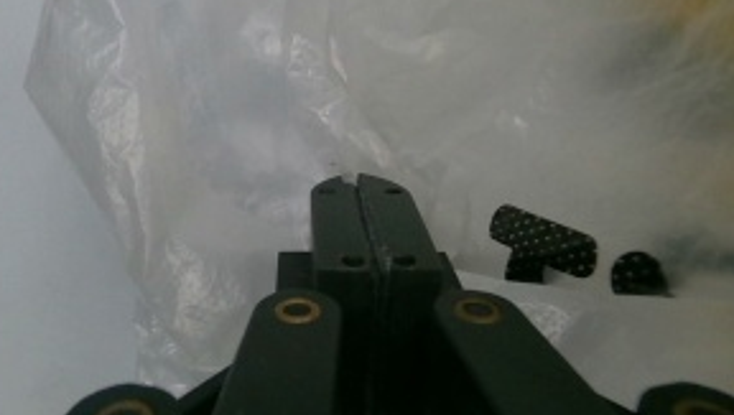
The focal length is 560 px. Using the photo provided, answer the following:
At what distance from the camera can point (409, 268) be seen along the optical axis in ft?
0.253

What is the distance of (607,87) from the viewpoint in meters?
0.117

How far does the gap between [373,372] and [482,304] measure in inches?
0.73

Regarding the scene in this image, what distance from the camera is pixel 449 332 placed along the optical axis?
0.221ft

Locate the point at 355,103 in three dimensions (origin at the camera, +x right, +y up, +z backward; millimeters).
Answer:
(-3, 21, -112)

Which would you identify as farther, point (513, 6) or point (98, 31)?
point (513, 6)

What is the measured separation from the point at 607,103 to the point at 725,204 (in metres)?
0.027

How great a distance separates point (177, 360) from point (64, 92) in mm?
55

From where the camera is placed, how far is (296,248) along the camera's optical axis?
0.323 feet

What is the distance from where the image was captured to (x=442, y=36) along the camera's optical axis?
11.9cm

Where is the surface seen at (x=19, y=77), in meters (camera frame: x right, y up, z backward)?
(-0.083, 0.031, -0.122)

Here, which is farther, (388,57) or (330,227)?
(388,57)

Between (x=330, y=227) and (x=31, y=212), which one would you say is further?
(x=31, y=212)

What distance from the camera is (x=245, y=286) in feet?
0.312

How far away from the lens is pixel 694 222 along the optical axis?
0.353 feet

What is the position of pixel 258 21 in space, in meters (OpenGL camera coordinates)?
(-0.023, 0.039, -0.114)

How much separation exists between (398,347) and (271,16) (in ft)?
0.245

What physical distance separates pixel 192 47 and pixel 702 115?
100 mm

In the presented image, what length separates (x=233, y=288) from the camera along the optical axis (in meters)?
0.095

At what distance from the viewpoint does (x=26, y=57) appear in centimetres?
12.4

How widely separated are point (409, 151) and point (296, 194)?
24mm
